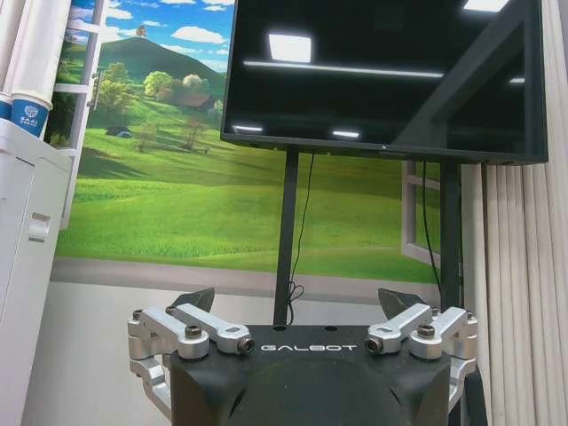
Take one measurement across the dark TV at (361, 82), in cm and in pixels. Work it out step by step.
True size ≈ 94.9 cm
Opposite edges: (227, 82), (543, 82)
Apparent size = 543 - 227 = 316 px
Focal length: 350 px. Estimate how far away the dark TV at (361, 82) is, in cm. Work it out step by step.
Depth = focal length · true size / apparent size = 350 · 94.9 / 316 = 105.1 cm
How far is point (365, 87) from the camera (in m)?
1.04
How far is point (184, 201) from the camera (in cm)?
122.1
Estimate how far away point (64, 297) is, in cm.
115.5
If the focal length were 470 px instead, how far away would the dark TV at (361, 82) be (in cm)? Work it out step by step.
Depth = focal length · true size / apparent size = 470 · 94.9 / 316 = 141.1 cm
